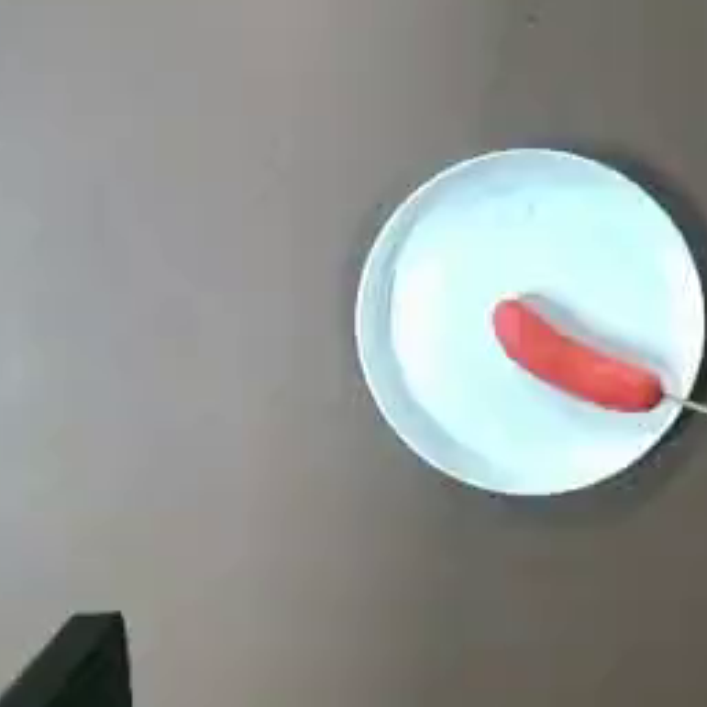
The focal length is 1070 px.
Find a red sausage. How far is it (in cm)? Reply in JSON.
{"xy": [551, 356], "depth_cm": 55.4}
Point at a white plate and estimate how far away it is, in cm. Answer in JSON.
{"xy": [557, 226], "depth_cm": 57.2}
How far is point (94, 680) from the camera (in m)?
0.13
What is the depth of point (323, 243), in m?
0.58
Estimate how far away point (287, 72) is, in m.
0.58
